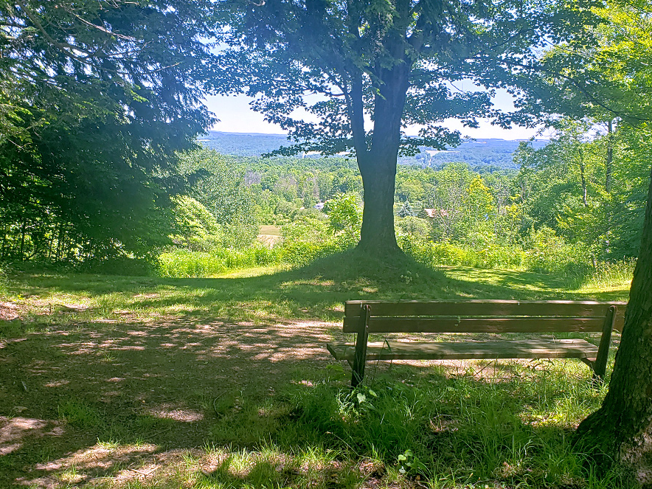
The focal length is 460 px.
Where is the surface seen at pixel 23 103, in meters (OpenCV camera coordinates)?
(-8.08, -3.76, 11.65)

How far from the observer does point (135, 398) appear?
3975 millimetres

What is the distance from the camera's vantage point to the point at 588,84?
1227cm

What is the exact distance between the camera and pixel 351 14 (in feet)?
29.5

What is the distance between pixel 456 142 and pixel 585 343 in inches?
441

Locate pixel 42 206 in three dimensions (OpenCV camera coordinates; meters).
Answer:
(-9.32, -1.26, 14.42)

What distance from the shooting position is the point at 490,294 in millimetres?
11096

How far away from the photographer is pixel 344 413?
337cm

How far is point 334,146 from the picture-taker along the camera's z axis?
48.9 ft

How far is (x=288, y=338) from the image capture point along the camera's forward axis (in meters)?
6.24

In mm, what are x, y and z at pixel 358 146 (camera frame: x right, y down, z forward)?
(868, -2733, 12838)

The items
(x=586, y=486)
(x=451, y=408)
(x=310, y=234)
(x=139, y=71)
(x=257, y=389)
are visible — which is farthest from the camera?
(x=310, y=234)

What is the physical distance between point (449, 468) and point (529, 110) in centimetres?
1275

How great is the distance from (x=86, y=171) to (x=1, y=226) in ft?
14.2

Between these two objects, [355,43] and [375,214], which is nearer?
[355,43]

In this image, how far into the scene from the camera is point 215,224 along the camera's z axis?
2614 cm

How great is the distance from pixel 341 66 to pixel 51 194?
33.6 ft

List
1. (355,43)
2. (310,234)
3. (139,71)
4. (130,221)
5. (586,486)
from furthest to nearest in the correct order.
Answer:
1. (310,234)
2. (130,221)
3. (139,71)
4. (355,43)
5. (586,486)

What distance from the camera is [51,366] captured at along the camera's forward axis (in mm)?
4587

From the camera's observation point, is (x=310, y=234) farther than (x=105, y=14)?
Yes

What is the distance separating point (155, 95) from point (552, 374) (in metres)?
13.4

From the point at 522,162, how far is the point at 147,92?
2552 centimetres

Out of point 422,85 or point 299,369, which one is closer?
point 299,369
